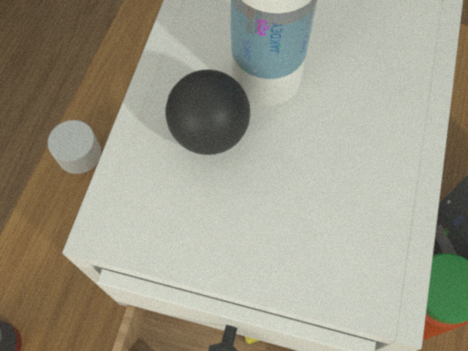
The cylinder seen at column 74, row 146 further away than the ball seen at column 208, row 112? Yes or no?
Yes
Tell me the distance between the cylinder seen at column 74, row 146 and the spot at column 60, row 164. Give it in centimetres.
3.6 cm
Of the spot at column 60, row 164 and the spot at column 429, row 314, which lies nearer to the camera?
The spot at column 429, row 314
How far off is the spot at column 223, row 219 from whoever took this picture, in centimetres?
40.9 cm
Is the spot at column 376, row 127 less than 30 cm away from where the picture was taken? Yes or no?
No
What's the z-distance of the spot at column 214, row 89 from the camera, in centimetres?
38.0 cm
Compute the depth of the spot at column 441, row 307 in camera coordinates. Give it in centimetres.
46.6 cm
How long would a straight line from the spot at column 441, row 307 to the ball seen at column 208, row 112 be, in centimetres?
27.0 cm
